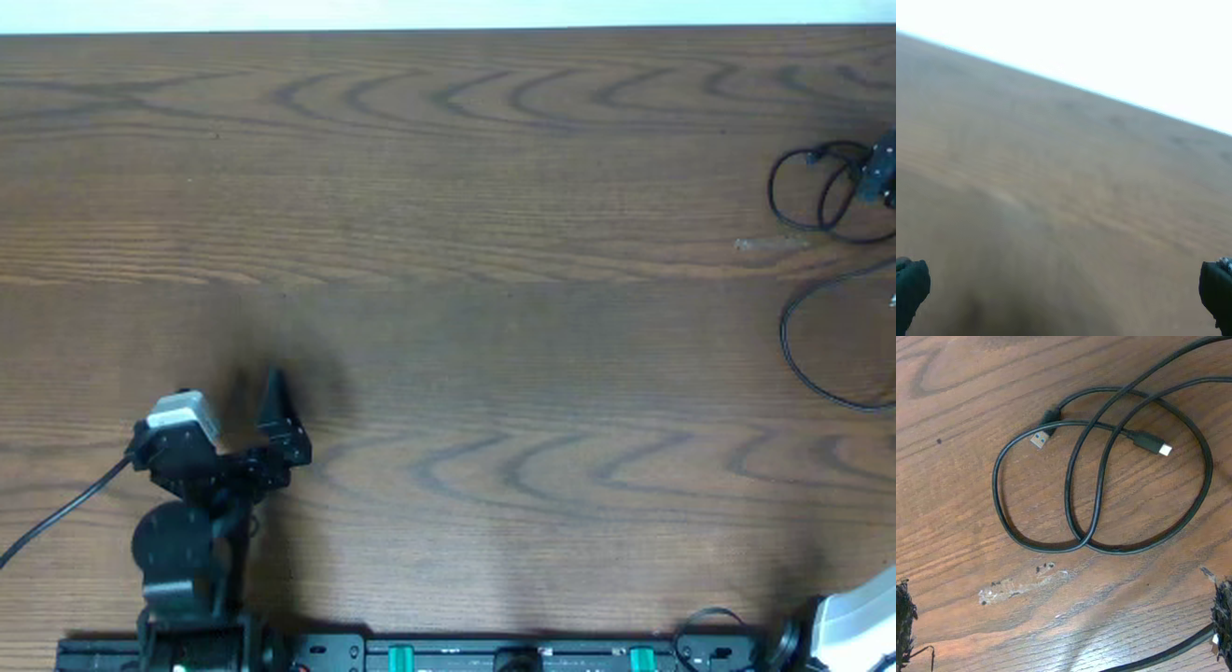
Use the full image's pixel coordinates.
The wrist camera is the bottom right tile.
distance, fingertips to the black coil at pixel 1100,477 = 0.15 m
